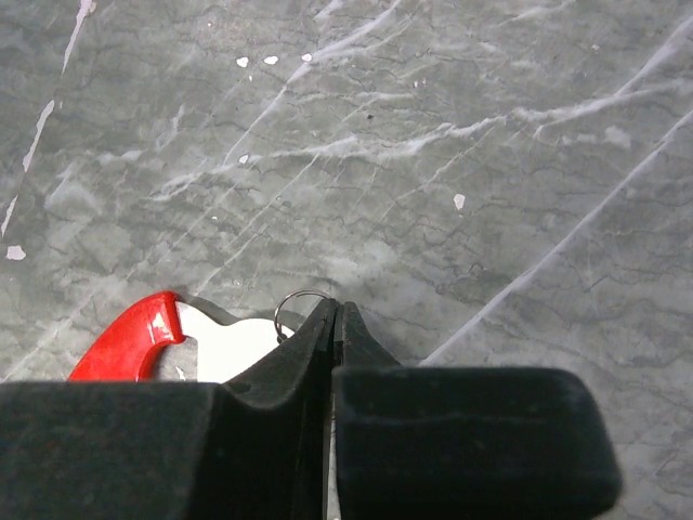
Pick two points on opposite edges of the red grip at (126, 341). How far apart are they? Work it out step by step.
Actual size ~ 2.3 cm
Edge pixels: (110, 325), (153, 368)
Size in the image = sqrt((153 - 110)**2 + (368 - 325)**2) = 61 px
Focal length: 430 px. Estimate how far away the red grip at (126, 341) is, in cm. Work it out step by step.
Distance from the camera = focal length * actual size / size in the image = 430 * 2.3 / 61 = 16.2 cm
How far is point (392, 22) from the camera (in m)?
0.147
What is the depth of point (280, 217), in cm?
15.5
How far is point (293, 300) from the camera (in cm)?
15.6
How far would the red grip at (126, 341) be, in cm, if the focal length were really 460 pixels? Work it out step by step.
Distance from the camera = focal length * actual size / size in the image = 460 * 2.3 / 61 = 17.3 cm
